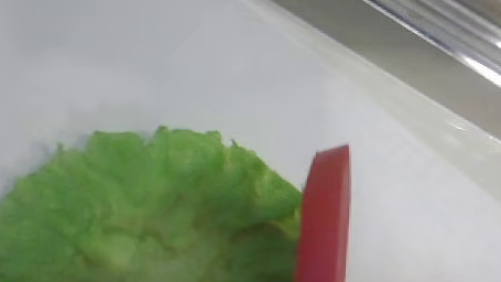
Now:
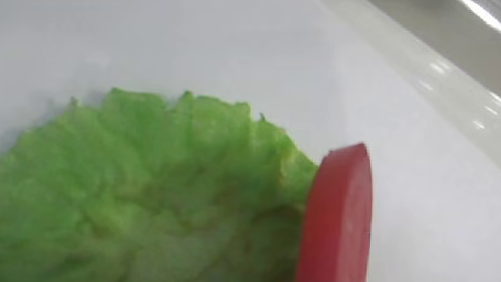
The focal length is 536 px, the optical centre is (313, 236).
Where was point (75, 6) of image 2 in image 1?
[61, 62]
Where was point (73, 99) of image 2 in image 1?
[59, 145]
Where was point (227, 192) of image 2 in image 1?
[206, 216]
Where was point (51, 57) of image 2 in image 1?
[42, 109]
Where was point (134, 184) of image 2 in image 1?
[120, 216]
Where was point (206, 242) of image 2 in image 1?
[190, 265]
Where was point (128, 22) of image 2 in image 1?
[109, 72]
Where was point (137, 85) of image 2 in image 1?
[121, 127]
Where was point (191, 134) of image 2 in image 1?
[168, 166]
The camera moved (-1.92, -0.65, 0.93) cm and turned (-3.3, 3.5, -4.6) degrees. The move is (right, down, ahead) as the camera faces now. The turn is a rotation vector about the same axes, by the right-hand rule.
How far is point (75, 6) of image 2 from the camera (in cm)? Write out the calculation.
Match in image 1: (61, 62)
Lens distortion: small
Corrected for the turn = (61, 62) rotated by (3.3, -3.5, 4.6) degrees = (31, -1)
Shift in x = 31 - 75 = -44 px
Pixels from centre = 31 - 313 = -282 px
Depth = (focal length * move right - pixels from centre * move ahead) / shift = (536 * (-1.92) - (-282) * 0.93) / (-44) = (-1029.12 - (-262.26)) / (-44) = -766.86 / (-44) = 17.4 cm
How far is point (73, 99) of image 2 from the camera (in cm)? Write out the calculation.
Match in image 1: (59, 145)
Lens distortion: small
Corrected for the turn = (59, 145) rotated by (3.3, -3.5, 4.6) degrees = (24, 87)
Shift in x = 24 - 73 = -49 px
Pixels from centre = 24 - 313 = -289 px
Depth = (focal length * move right - pixels from centre * move ahead) / shift = (536 * (-1.92) - (-289) * 0.93) / (-49) = (-1029.12 - (-268.77)) / (-49) = -760.35 / (-49) = 15.5 cm
